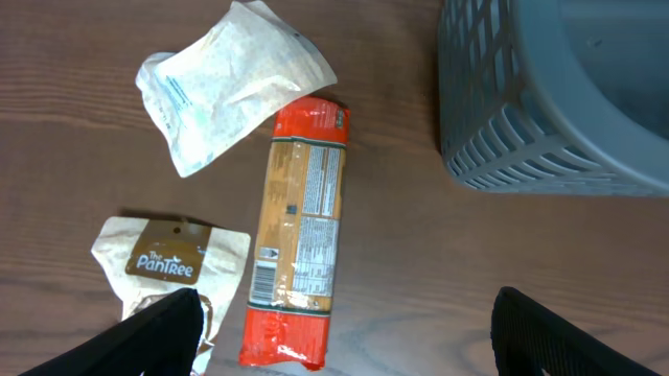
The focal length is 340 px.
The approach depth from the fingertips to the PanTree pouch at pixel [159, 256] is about 21 cm.
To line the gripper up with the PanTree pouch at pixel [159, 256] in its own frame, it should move 18 cm left and 14 cm down.
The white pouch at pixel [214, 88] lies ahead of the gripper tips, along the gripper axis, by 32 cm.
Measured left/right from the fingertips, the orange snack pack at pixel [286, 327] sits 5 cm left.
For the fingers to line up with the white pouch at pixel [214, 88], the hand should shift 14 cm left.
